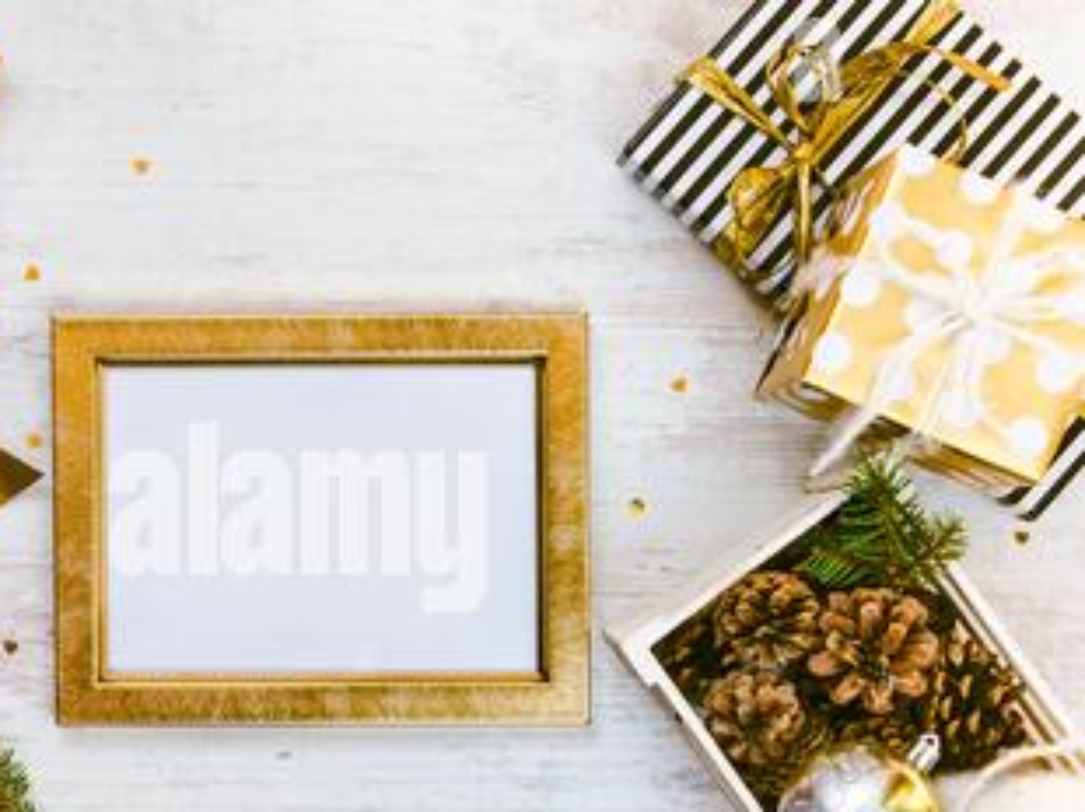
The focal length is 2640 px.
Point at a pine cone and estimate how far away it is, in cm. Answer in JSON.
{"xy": [974, 705], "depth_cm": 87.1}
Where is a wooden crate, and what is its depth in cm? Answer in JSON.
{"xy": [726, 775], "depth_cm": 87.5}
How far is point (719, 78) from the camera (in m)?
0.892
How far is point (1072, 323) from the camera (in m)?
0.848
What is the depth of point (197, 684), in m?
0.905
